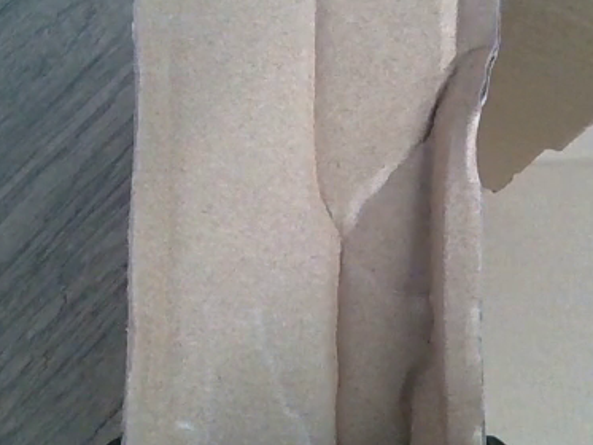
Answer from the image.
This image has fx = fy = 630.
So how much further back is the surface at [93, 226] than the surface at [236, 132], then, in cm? 17.8
